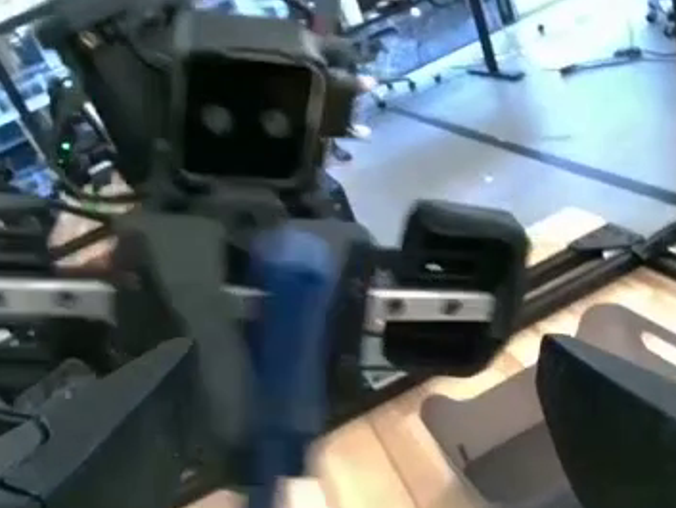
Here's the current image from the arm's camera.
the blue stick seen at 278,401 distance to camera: 0.13 m
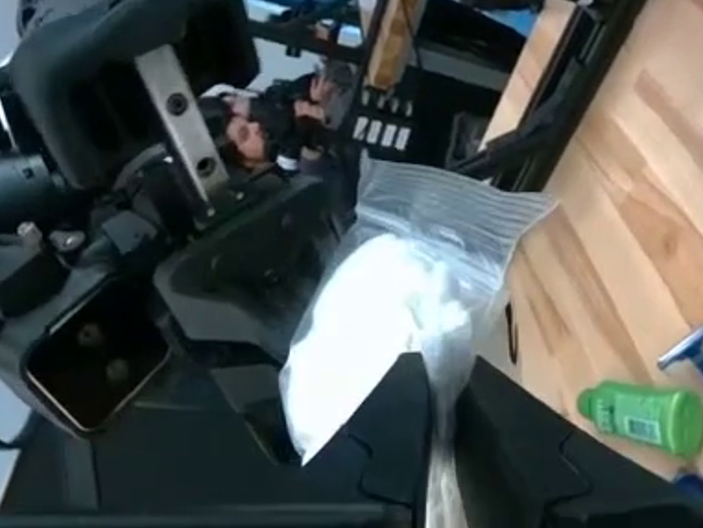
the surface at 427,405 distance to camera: 0.08 m
